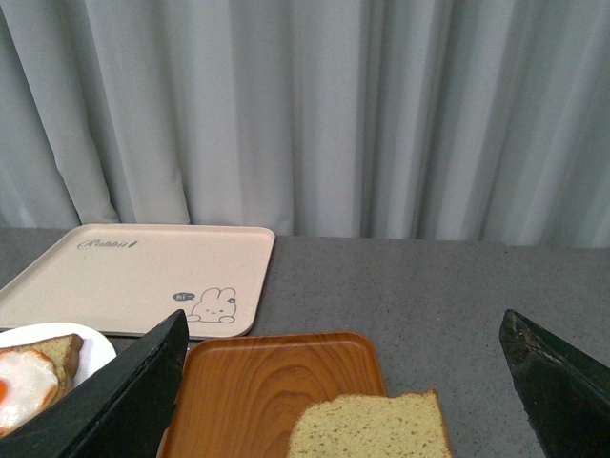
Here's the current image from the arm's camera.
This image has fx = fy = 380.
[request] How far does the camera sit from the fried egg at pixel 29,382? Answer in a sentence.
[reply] From the lens, the fried egg at pixel 29,382 is about 355mm away.
